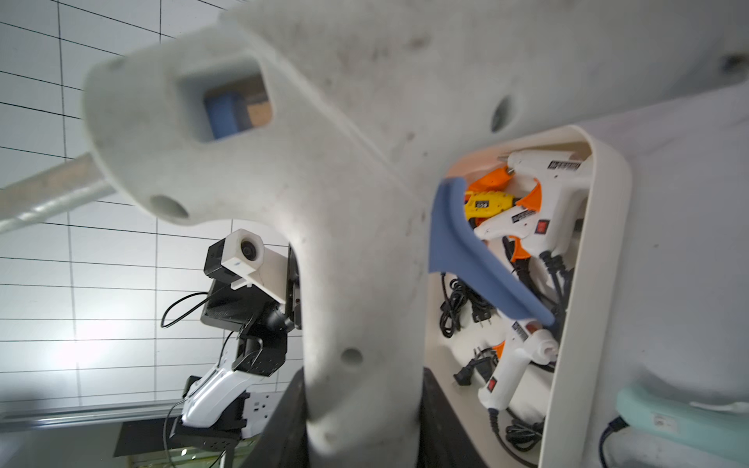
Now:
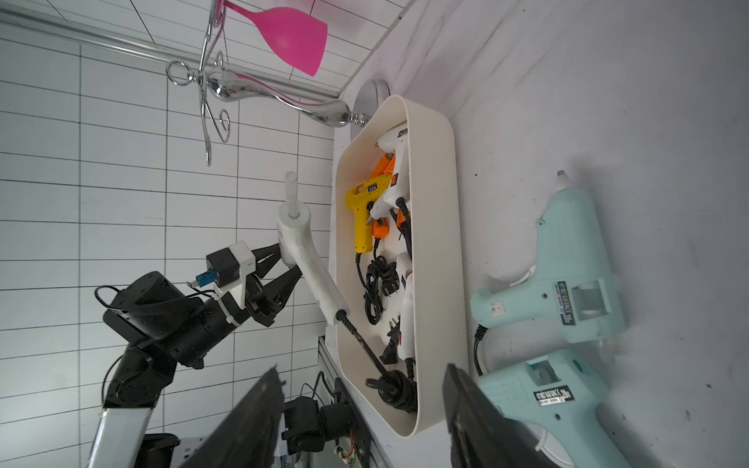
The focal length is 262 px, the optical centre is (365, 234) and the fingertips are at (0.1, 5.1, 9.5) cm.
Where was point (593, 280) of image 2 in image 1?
out of view
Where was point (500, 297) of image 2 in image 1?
[675, 415]
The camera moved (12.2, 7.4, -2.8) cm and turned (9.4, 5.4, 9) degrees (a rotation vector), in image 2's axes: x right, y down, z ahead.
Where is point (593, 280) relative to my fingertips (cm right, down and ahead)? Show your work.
In image 1: out of view, so can't triangulate
Depth ≈ 17.9 cm
Right of the camera ≈ 15.7 cm
Down from the camera ≈ 3.0 cm
From the fingertips = (right, down, depth) - fingertips = (15.7, 3.0, 17.9) - (0.1, 5.1, 9.5) = (15.6, -2.1, 8.4) cm
If I closed now, would that point be between the fingertips? no
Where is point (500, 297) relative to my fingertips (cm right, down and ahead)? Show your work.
In image 1: (675, 415)
Lens distortion: small
Without the rotation = (675, 415) rotated by (-9.4, -5.4, -9) degrees = (678, 409)
Disparity in x = 678 - 500 = 178 px
Pixels from centre = 678 - 365 = 313 px
Depth = (focal length × move right - pixels from centre × move ahead) / disparity = (262 × 12.2 - 313 × (-2.8)) / 178 = (3196.4 - (-876.4)) / 178 = 4072.8 / 178 = 22.9 cm
Right of the camera ≈ 11.9 cm
Down from the camera ≈ 5.2 cm
From the fingertips = (right, down, depth) - fingertips = (11.9, 5.2, 22.9) - (0.1, 5.1, 9.5) = (11.8, 0.1, 13.4) cm
If I closed now, would that point be between the fingertips? no
